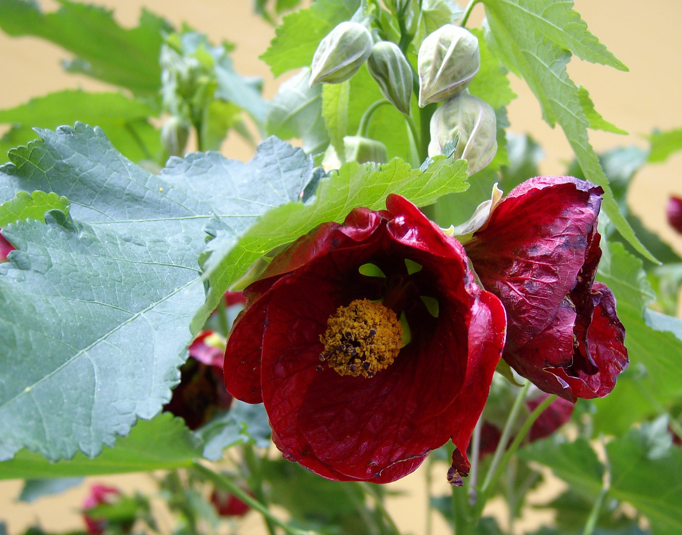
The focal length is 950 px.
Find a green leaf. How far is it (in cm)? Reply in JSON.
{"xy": [326, 209], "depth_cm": 17.8}
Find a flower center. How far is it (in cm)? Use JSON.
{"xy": [361, 339], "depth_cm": 19.0}
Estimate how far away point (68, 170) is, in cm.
21.1
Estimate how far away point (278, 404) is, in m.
0.19
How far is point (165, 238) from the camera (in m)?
0.20
